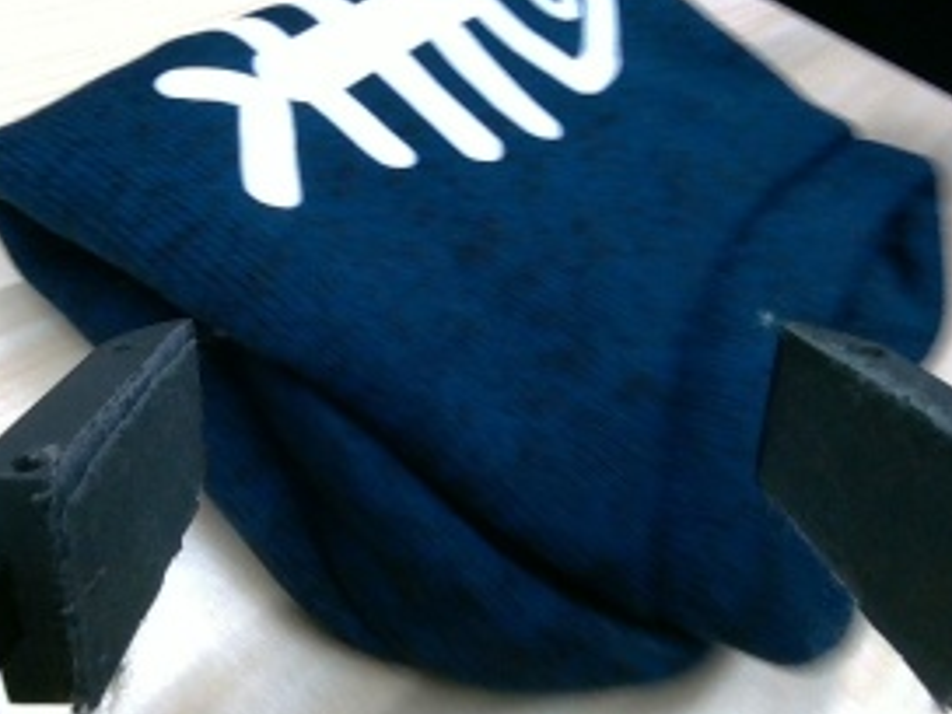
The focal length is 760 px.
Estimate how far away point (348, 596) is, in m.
0.120
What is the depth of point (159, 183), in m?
0.126
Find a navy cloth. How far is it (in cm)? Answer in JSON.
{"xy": [484, 204], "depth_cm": 14.9}
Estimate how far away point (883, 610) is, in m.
0.075
